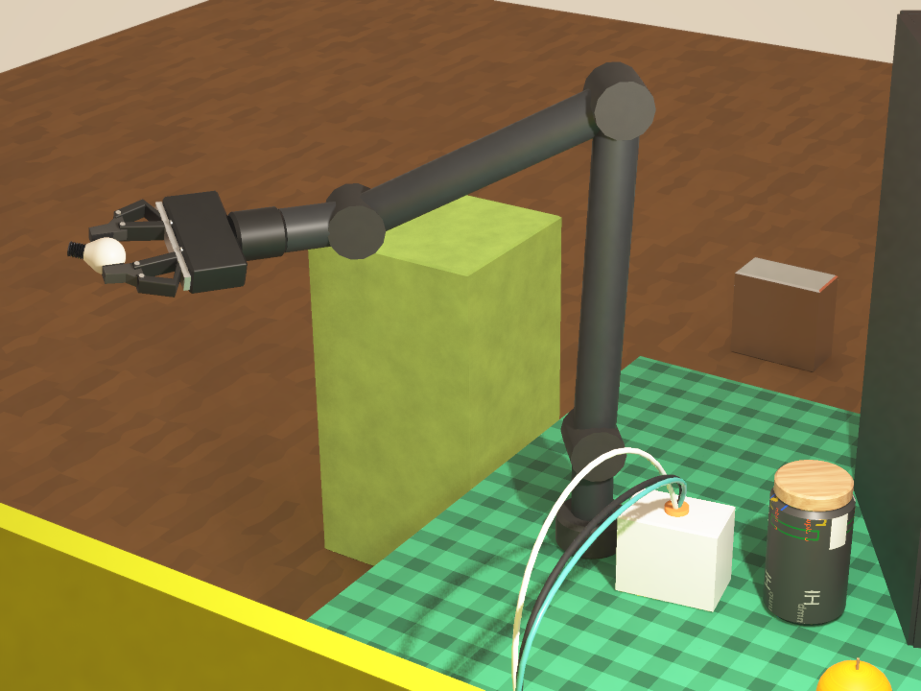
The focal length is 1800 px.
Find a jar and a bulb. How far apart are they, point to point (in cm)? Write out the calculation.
Jar: at (809, 542), depth: about 154.2 cm
Bulb: at (98, 252), depth: about 151.8 cm
Difference in the image plane: about 65.3 cm
Depth difference = 154.2 - 151.8 = 2.4 cm
Distance = sqrt(difference in the image plane^2 + depth difference^2) = sqrt(65.3^2 + 2.4^2) = 65.3 cm
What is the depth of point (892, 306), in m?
1.610
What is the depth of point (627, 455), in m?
1.864
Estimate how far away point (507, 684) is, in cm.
151.6
